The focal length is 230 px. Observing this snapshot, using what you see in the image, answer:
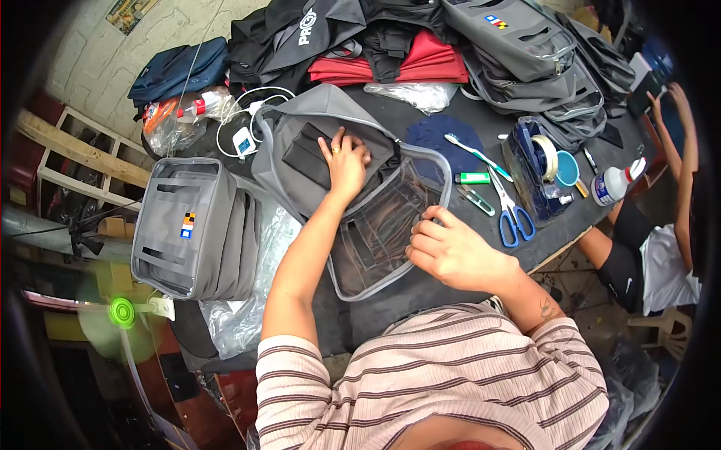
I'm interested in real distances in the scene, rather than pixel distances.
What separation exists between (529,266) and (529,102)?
35.7cm

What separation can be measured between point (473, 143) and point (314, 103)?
0.351 meters

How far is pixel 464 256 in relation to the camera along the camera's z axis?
22.9 cm

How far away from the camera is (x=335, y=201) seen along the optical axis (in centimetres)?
39.5

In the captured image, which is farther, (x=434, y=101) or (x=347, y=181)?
(x=434, y=101)

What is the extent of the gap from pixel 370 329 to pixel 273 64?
28.08 inches

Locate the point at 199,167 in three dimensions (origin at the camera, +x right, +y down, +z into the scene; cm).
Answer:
(-30.7, -11.0, 36.8)

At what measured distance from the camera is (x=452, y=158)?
46.0cm

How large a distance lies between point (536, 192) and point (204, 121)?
103.3 cm

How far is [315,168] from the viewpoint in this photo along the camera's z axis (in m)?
0.451

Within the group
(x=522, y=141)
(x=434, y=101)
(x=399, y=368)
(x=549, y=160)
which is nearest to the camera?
(x=399, y=368)

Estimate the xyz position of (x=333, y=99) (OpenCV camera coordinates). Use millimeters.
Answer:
(-38, -215, 357)

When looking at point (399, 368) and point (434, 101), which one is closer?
point (399, 368)

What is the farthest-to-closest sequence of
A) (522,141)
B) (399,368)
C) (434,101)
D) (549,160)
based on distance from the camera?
(434,101), (522,141), (549,160), (399,368)

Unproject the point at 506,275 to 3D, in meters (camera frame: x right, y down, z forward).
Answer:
(0.178, 0.061, 0.226)

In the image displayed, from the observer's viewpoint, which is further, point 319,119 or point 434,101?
point 434,101

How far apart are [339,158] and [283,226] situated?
0.212m

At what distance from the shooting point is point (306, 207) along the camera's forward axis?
0.453 m

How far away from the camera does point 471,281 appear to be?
234mm

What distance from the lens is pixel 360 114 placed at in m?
0.368

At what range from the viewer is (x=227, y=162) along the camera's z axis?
626 millimetres

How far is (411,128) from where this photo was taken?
49.6 centimetres

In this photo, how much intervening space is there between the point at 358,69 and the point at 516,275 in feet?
1.801
